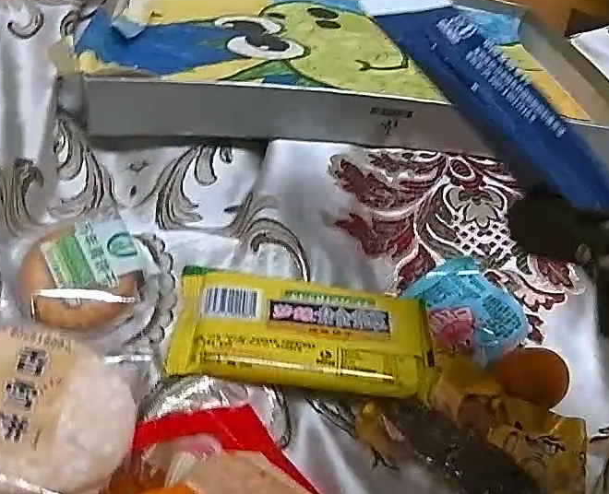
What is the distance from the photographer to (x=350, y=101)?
0.364m

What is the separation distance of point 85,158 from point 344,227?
5.98 inches

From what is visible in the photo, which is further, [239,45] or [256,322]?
[239,45]

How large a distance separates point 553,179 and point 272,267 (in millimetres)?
143

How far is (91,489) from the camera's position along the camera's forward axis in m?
0.199

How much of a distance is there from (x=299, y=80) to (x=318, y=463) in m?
0.267

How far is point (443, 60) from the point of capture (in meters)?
0.219

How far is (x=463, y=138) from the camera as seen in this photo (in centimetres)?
38.8

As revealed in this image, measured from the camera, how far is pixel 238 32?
0.497m

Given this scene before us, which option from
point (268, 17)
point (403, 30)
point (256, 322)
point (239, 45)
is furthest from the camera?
point (268, 17)

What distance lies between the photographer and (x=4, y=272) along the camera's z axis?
275 mm

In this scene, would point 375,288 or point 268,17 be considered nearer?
point 375,288

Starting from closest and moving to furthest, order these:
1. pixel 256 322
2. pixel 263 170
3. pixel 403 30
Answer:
pixel 403 30, pixel 256 322, pixel 263 170

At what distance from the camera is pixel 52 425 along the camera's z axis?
20.6 centimetres

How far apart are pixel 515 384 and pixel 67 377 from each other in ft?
0.617

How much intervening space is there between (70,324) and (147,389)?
41mm

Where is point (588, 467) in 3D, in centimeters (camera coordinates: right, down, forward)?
(12.3, 8.8, 26.5)

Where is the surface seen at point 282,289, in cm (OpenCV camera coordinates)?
(-0.9, 1.8, 29.4)

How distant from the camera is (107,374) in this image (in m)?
0.234

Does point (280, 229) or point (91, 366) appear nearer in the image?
point (91, 366)

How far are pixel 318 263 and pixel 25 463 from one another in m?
0.168

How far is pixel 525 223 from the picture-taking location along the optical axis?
0.203 m

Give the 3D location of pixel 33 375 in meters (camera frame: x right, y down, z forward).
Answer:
(-0.092, 0.042, 0.219)
